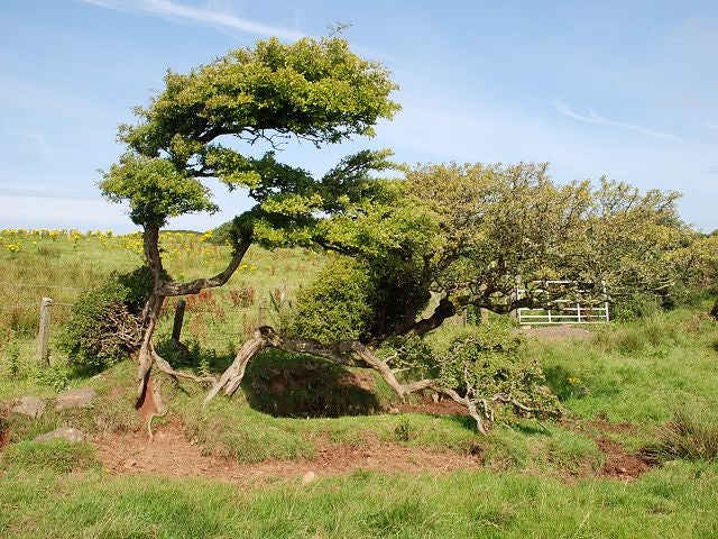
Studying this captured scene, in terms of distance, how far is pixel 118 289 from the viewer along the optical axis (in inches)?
485

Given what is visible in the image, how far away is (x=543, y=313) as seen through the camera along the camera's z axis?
27766 millimetres

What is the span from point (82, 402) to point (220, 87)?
19.5 ft

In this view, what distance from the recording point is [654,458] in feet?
33.6

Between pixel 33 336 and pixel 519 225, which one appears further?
pixel 33 336

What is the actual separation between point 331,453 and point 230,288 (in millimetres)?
12496

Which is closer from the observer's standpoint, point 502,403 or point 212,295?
point 502,403

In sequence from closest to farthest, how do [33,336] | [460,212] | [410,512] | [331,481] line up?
[410,512], [331,481], [460,212], [33,336]

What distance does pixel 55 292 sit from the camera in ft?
59.2

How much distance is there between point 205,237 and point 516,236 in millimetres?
17890

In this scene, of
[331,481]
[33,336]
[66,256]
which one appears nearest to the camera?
[331,481]

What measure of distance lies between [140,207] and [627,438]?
1010cm

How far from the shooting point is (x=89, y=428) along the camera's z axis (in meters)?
10.1

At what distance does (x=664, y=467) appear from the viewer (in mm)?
9516

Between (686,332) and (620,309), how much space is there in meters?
4.63

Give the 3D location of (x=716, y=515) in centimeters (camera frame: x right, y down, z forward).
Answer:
(418, 288, 709)

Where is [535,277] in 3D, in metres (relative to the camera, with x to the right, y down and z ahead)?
(3.75, 0.18, 12.85)

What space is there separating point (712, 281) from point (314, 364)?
78.0 feet

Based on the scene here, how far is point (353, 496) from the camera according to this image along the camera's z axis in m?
7.11

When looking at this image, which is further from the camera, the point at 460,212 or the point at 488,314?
the point at 488,314

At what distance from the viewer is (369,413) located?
538 inches

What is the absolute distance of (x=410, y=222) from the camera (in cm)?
1073

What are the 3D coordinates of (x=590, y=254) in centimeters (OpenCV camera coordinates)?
(493, -32, 1288)
